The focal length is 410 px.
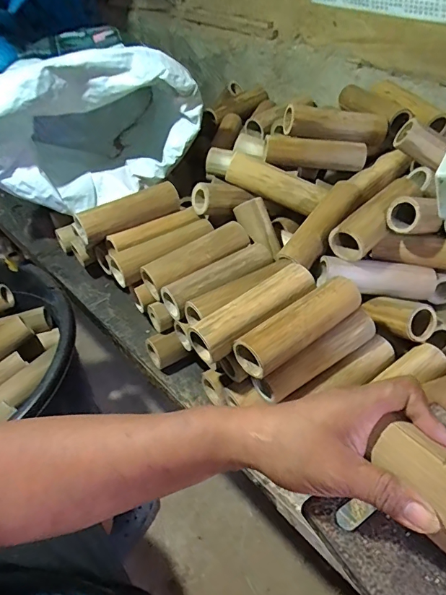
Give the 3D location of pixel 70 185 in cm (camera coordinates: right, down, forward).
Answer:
(-31.5, -23.2, 84.4)

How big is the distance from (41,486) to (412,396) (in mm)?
267

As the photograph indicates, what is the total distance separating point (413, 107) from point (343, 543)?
2.512 feet

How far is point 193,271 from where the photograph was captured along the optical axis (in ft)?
2.08

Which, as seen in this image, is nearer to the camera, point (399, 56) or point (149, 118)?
point (399, 56)

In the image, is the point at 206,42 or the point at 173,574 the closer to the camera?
the point at 173,574

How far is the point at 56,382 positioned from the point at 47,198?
378 millimetres

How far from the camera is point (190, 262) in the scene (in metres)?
0.63

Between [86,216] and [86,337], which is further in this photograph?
[86,337]

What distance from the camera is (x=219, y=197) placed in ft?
2.31

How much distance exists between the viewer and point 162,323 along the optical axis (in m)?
0.64

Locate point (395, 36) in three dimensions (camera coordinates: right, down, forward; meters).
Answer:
(0.341, -0.518, 0.811)

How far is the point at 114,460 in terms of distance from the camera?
30.0cm

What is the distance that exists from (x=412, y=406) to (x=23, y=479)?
0.28 metres

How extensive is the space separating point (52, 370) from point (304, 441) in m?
0.49

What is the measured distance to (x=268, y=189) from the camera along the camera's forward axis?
28.23 inches

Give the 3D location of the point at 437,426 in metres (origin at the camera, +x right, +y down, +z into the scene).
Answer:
(0.142, 0.085, 0.271)

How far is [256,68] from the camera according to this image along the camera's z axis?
42.70 inches

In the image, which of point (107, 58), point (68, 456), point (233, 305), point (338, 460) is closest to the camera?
point (338, 460)

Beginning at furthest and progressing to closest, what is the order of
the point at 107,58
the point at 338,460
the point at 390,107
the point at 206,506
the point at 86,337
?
the point at 86,337 > the point at 206,506 > the point at 390,107 > the point at 107,58 > the point at 338,460

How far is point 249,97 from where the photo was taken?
1.02m

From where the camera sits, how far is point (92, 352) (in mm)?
1387

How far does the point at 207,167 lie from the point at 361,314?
43.7 centimetres
